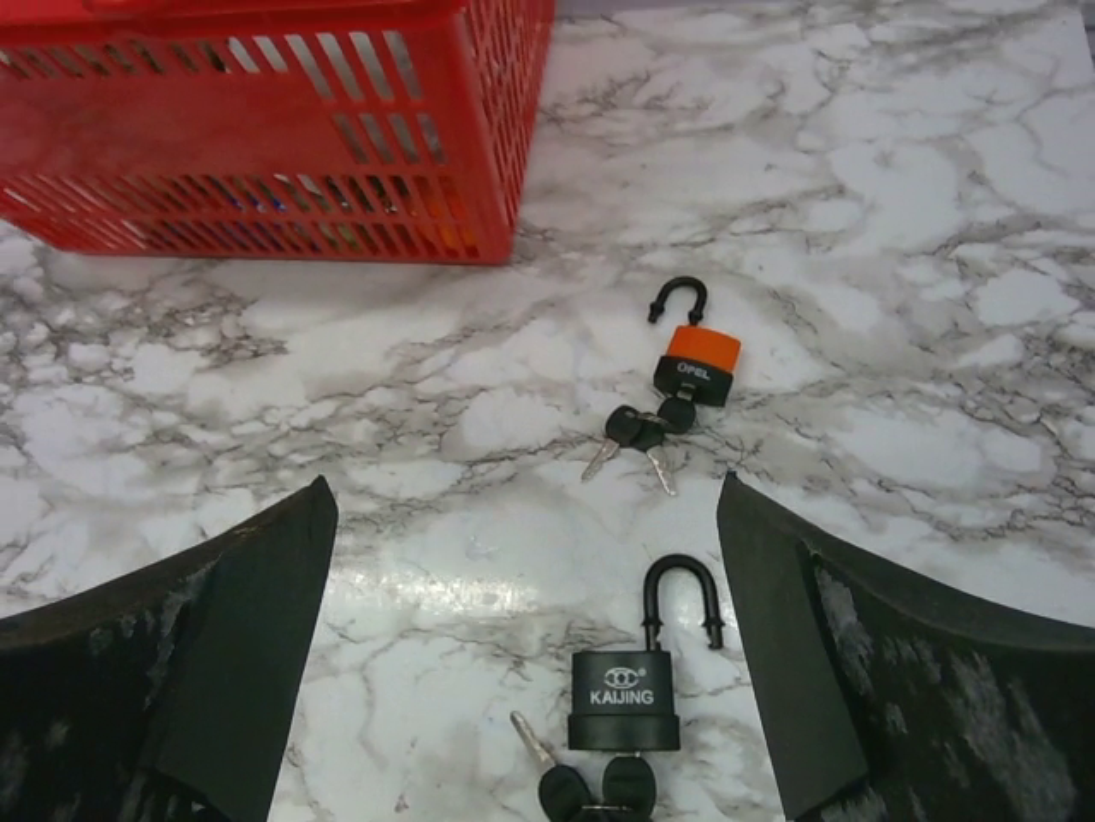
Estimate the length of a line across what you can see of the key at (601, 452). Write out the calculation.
Real size ≈ 5.4 cm
Endpoints: (582, 478), (635, 409)
Size in pixels = √((635 - 582)² + (478 - 409)²) = 87 px
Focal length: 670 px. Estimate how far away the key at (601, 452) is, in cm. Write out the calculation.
Depth = focal length · real size / size in pixels = 670 · 5.4 / 87 = 41.6 cm
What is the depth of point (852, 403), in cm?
40.5
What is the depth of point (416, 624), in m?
0.394
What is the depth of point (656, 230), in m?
0.472
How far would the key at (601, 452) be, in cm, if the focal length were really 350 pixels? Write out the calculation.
Depth = focal length · real size / size in pixels = 350 · 5.4 / 87 = 21.7 cm
